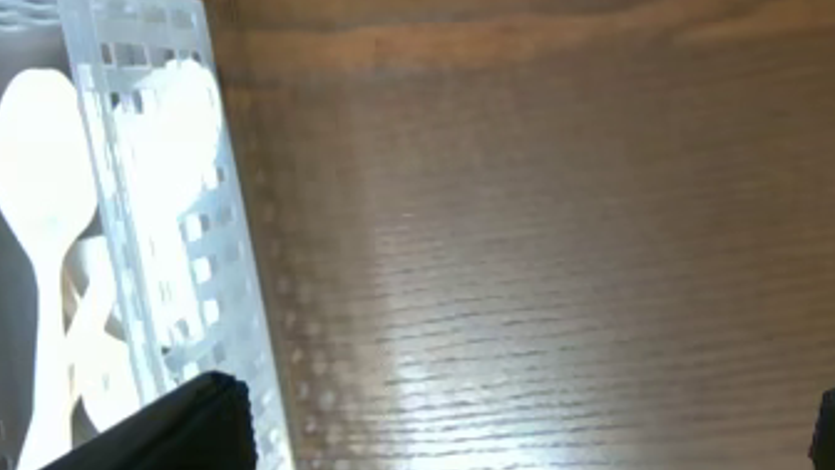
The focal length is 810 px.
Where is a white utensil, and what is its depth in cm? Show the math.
Position in the image: (33, 165)
Edge pixels: (9, 86), (69, 404)
Size in pixels = √((69 - 9)² + (404 - 86)²) = 324 px
True size ≈ 11.4 cm
Distance from the camera = focal length × true size / size in pixels = 810 × 11.4 / 324 = 28.5 cm
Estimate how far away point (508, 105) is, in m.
0.28
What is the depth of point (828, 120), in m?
0.27
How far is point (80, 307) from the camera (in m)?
0.28
